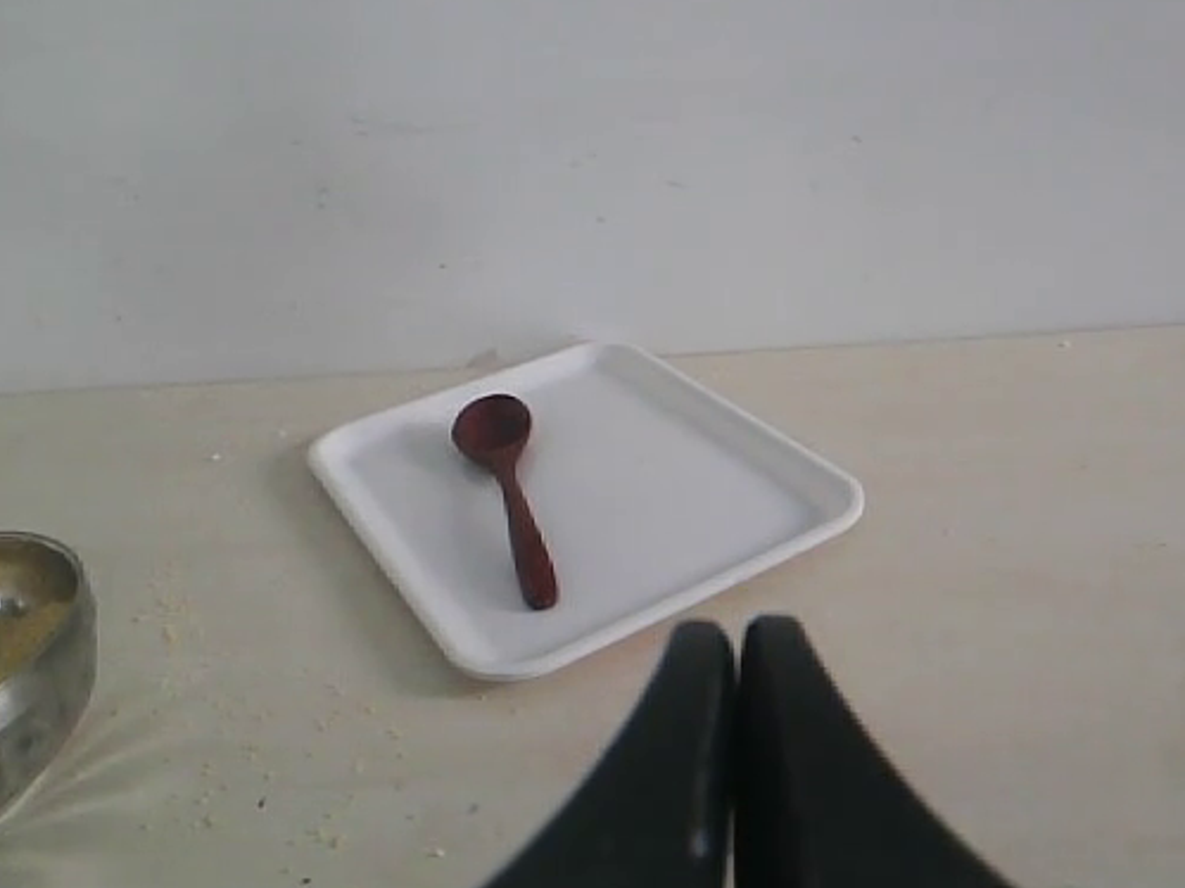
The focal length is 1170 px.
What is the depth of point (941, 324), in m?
0.69
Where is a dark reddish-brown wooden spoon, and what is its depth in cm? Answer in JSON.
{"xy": [492, 428], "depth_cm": 60.7}
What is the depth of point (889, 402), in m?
0.62
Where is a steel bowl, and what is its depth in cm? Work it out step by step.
Position in the image: (39, 582)
Opposite edges: (42, 537), (42, 772)
Size in pixels = 772 − 537 = 235 px
Real size ≈ 8.8 cm
Distance from the camera = focal length × real size ÷ size in pixels = 1170 × 8.8 ÷ 235 = 43.8 cm
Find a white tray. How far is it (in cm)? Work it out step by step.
Position in the image: (666, 497)
Opposite edges: (389, 575), (742, 411)
Size in pixels = √((742 − 389)² + (575 − 411)²) = 389 px
Real size ≈ 19.5 cm
Distance from the camera = focal length × real size ÷ size in pixels = 1170 × 19.5 ÷ 389 = 58.7 cm
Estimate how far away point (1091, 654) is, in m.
0.43
